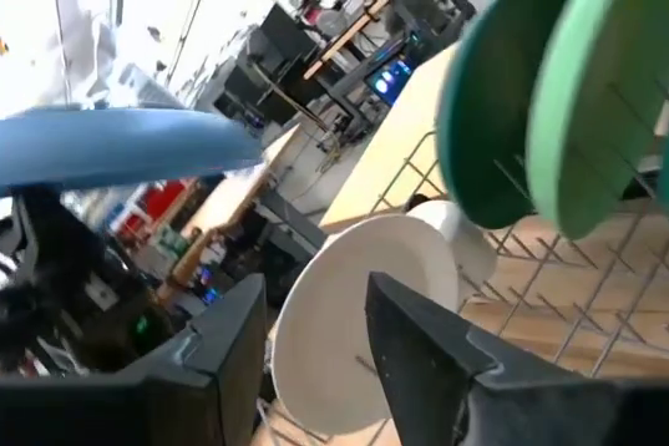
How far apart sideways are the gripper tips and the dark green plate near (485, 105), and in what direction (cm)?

Something like 18.0 cm to the right.

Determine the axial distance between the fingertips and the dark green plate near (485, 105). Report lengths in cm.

29.8 cm in the pointing direction.

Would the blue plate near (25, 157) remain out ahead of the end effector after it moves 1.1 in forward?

Yep

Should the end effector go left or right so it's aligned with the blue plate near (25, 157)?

Looks like left.

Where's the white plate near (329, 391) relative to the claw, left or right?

Easy: right.

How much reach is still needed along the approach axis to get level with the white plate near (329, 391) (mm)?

216 mm along the approach axis.

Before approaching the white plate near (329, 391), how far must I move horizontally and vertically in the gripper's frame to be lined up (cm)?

Move 3.5 cm to the right and 23.9 cm down.

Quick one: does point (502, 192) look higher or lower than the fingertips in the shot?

Point (502, 192) is higher in the shot.

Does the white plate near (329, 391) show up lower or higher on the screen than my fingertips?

The white plate near (329, 391) is lower in the image.

